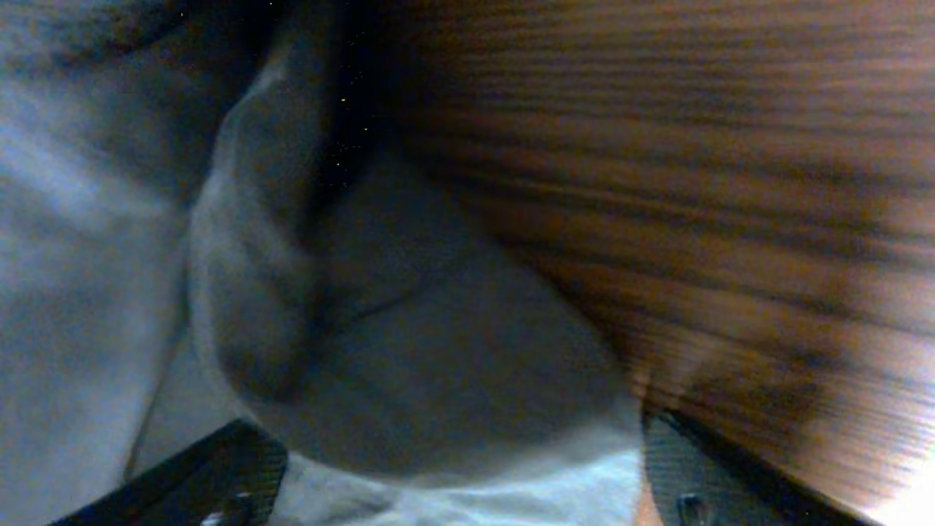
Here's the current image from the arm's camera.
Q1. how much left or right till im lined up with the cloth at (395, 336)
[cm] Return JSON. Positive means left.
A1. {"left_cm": 1.4}

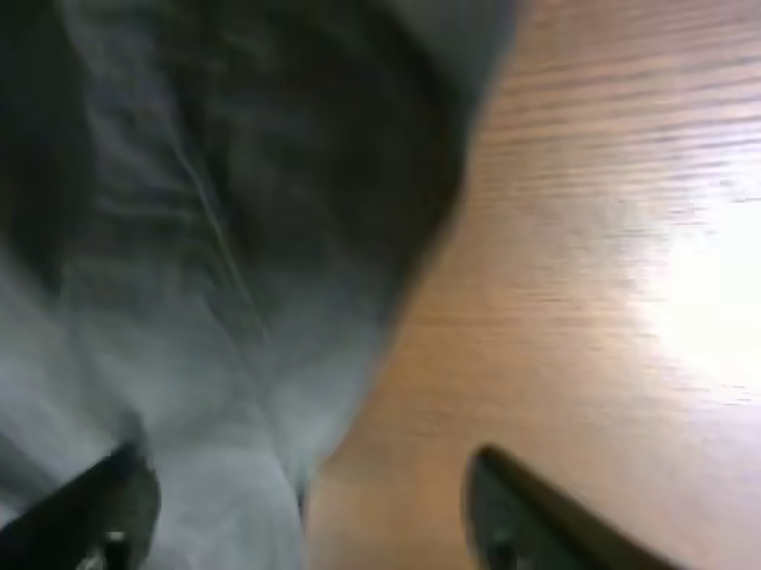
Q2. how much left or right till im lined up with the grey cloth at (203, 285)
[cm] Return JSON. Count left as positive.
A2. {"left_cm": 2.8}

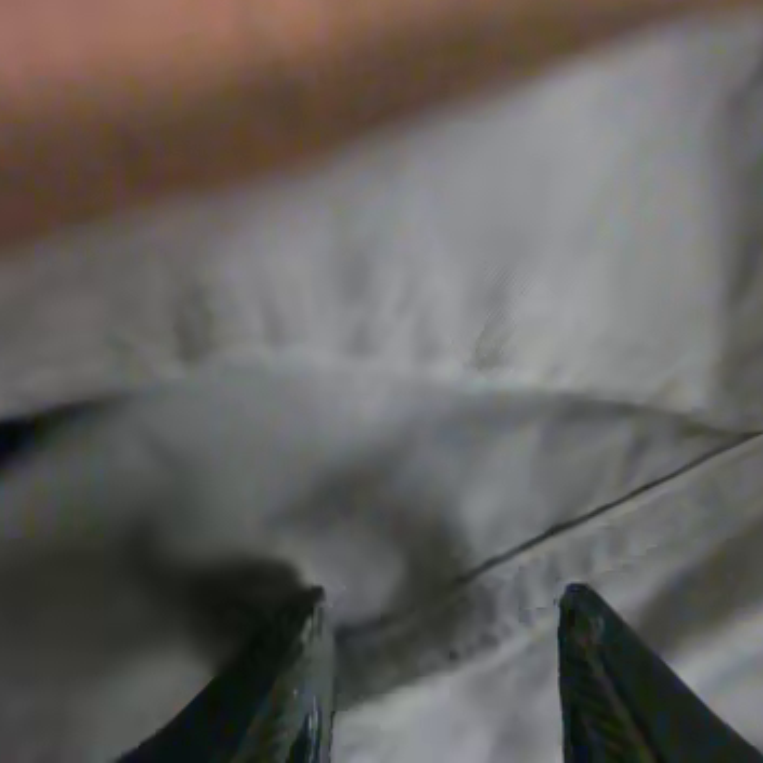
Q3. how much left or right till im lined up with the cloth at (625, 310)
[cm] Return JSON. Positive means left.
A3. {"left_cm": -3.8}

